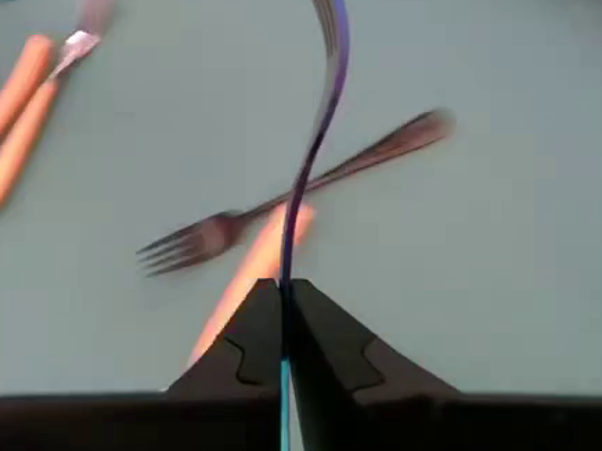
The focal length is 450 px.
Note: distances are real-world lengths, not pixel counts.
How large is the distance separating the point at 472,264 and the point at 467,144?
0.073 m

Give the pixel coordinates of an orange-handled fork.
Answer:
[247,278]

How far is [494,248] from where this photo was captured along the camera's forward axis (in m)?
0.276

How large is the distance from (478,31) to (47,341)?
357 mm

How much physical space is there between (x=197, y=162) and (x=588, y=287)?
246 millimetres

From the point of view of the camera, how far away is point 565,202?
275 millimetres

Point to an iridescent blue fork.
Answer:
(318, 132)

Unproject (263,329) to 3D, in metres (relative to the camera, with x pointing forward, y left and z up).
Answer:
(0.076, 0.007, -0.018)

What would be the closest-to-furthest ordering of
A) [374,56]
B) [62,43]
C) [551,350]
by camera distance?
[551,350] < [374,56] < [62,43]

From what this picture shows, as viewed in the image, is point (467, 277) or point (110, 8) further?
point (110, 8)

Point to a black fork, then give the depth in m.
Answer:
(213, 235), 0.295 m

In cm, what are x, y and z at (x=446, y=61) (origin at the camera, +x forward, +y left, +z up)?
(29.5, -9.0, 10.3)

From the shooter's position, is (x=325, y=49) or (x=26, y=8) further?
(x=26, y=8)

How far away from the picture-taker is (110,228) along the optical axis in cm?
30.9

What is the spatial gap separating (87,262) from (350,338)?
28.3 cm

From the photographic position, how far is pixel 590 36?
287 mm

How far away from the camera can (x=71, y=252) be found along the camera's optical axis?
1.017 ft

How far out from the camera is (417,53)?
29.8 cm

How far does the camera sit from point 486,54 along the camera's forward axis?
0.960ft

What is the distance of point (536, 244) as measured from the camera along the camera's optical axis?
27.3cm
